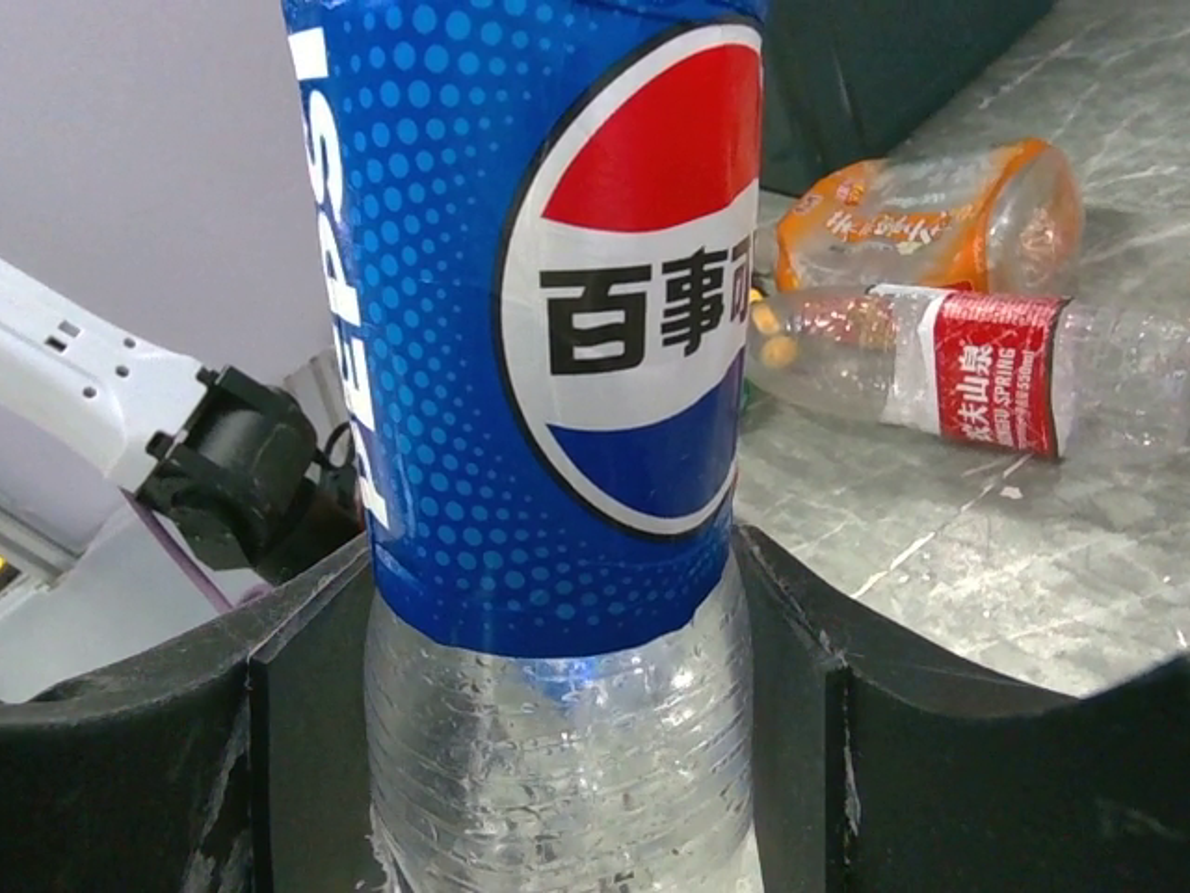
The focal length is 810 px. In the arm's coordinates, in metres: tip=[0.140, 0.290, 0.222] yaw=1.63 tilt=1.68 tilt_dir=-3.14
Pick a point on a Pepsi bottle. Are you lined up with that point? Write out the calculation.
Pepsi bottle: at (536, 129)
Spot straight below the gripper: below the image
Gap right in the image: about 0.039 m
Gap up in the image: about -0.024 m, ignoring height (the point only appears above the landing spot because of the viewpoint)
Image right, in the arm's axes = (cos(yaw), sin(yaw)) = (cos(1.63), sin(1.63)) = (-0.059, 0.998)
Image up, in the arm's axes = (-sin(yaw), cos(yaw)) = (-0.998, -0.059)
Move = gap right * image right + gap up * image up = 0.039 * (-0.059, 0.998) + (-0.024) * (-0.998, -0.059) = (0.022, 0.040) m
Goal = tip + move = (0.140, 0.290) + (0.022, 0.040) = (0.162, 0.330) m
Length of the move = sqrt(0.022^2 + 0.040^2) = 0.046 m
Lined up (within 0.02 m)? 0.046 >= 0.02, so no
